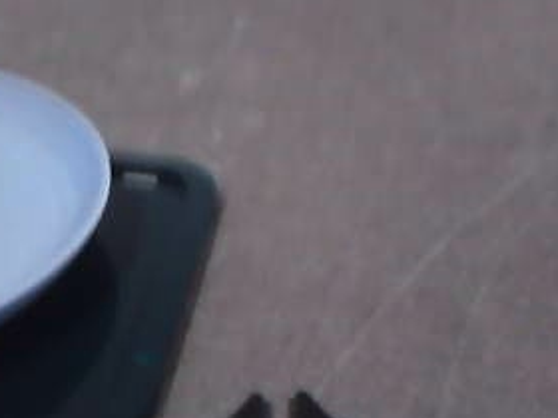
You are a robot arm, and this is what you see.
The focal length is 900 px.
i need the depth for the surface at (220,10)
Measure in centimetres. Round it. 56 centimetres
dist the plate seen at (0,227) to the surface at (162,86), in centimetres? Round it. 16 centimetres
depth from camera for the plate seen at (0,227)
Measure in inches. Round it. 13 inches
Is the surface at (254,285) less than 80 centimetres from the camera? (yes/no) yes
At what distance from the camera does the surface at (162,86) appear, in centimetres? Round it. 47 centimetres
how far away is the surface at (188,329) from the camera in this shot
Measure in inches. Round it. 12 inches
